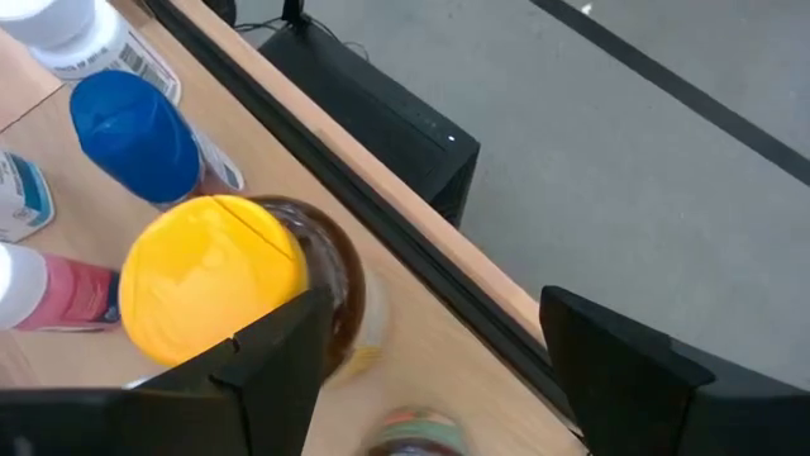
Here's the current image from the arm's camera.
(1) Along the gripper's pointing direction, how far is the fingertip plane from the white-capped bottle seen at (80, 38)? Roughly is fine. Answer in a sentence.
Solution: Only counting the approach direction, the white-capped bottle seen at (80, 38) is forward of the fingertip plane by 0.14 m.
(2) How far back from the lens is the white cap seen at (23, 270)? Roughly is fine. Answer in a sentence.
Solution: The camera is separated from the white cap seen at (23, 270) by 0.18 m.
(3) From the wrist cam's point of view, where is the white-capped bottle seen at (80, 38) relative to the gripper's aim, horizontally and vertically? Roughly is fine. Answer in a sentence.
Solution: The in-plane displacement between the gripper axis and the white-capped bottle seen at (80, 38) amounts to 0.18 m left and 0.07 m up.
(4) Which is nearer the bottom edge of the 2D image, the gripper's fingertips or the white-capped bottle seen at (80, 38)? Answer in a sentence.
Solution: The gripper's fingertips are nearer the bottom of the 2D image than the white-capped bottle seen at (80, 38).
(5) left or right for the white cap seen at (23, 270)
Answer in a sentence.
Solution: Measured against the claw, the white cap seen at (23, 270) lies left.
